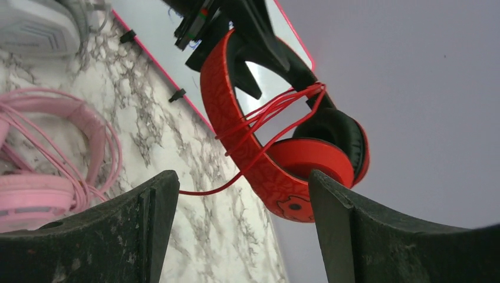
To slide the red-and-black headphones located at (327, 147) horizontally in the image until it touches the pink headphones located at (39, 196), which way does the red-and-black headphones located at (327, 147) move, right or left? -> Left
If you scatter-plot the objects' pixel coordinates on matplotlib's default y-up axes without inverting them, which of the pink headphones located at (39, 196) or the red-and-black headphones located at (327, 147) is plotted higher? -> The pink headphones
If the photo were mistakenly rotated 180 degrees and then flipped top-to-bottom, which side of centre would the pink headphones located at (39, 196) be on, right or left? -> Right
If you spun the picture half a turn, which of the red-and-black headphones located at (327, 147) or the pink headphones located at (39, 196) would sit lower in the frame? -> The red-and-black headphones
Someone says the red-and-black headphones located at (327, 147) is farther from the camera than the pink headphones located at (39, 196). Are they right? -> No
